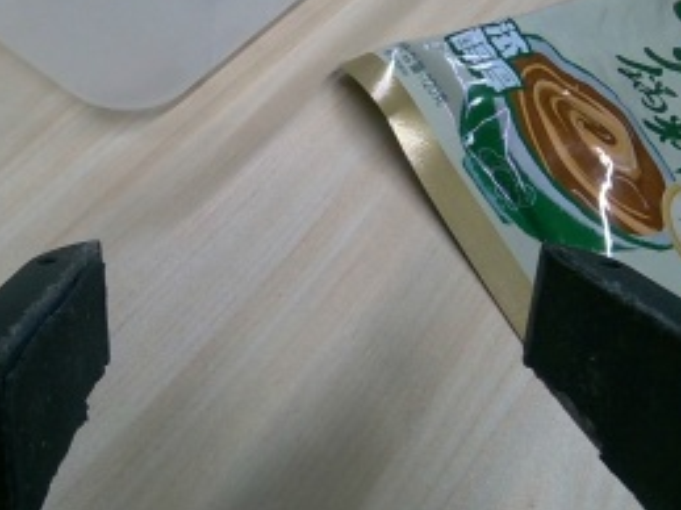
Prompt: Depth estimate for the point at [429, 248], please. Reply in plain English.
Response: Estimated at 158 millimetres.

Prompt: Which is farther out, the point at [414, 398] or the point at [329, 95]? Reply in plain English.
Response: The point at [329, 95] is further away.

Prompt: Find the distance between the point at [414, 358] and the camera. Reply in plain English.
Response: Roughly 142 millimetres from the viewpoint.

